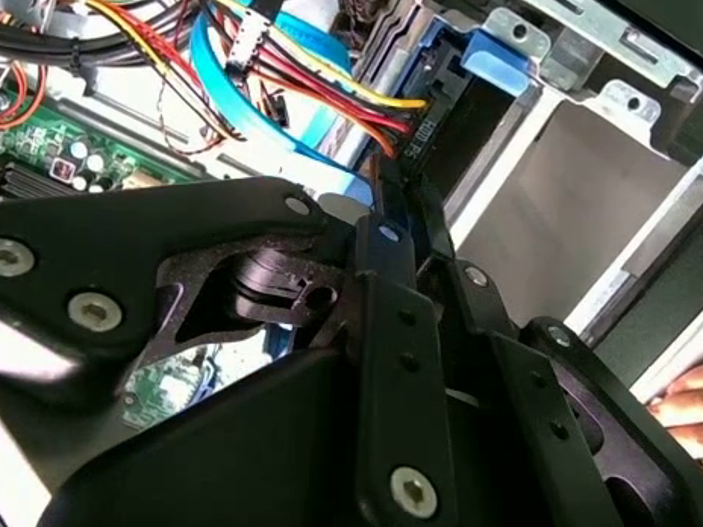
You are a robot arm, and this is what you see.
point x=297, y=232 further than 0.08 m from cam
yes

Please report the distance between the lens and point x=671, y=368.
0.392 m

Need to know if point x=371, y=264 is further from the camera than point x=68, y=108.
no

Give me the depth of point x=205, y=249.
0.092 m

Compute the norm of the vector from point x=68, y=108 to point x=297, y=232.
0.245 m

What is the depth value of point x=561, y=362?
0.114 m

